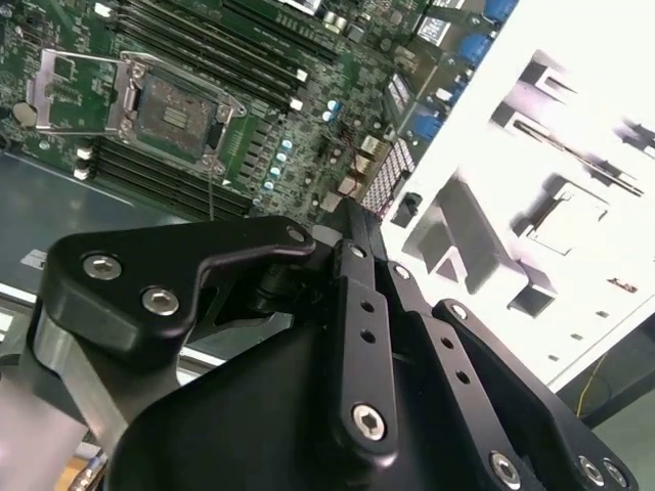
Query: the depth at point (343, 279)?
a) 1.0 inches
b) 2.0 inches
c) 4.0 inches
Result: c
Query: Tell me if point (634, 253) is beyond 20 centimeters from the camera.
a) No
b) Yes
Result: b
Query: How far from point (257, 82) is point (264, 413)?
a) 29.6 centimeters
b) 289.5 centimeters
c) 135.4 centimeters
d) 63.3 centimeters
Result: a
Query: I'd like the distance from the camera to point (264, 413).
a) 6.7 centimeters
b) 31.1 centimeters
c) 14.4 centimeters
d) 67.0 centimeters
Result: a
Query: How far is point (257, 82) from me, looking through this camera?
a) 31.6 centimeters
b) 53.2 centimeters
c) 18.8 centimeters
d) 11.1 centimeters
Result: a
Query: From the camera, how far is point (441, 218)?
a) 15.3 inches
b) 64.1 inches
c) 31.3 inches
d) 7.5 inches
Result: a
